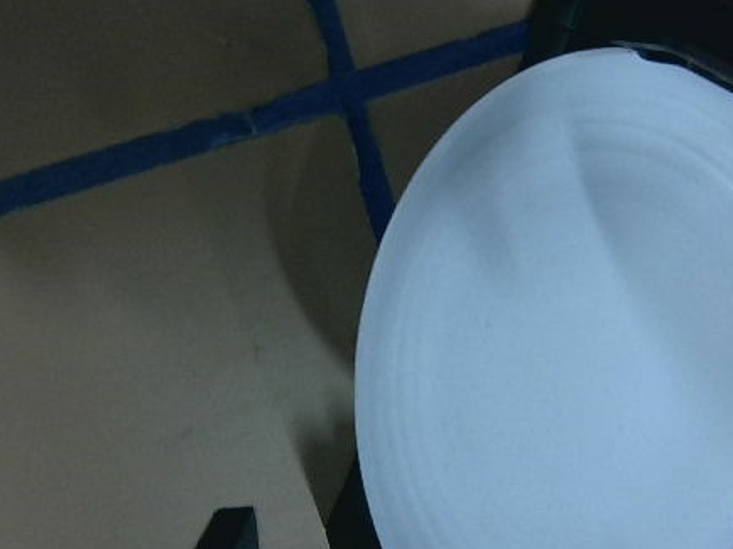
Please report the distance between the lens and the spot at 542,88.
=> 23.2cm
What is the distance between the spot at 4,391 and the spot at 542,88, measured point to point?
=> 18.8cm
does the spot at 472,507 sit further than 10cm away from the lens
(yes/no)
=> yes
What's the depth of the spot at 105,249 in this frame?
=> 24.8cm
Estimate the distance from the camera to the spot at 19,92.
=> 23.1cm
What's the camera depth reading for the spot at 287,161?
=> 25.2cm
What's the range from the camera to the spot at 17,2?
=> 22.4cm
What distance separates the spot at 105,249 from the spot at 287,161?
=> 6.1cm
